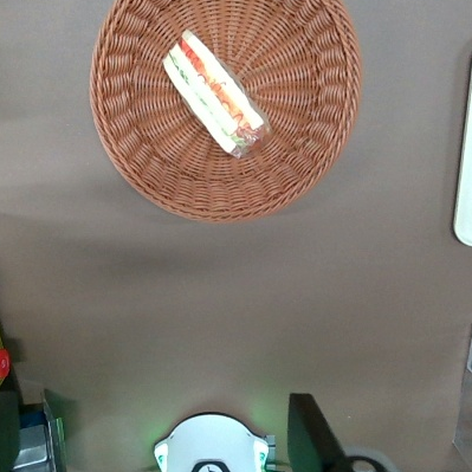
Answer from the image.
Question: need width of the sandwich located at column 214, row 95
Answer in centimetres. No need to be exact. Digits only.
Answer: 5

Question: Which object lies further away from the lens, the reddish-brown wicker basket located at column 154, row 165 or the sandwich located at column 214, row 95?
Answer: reddish-brown wicker basket

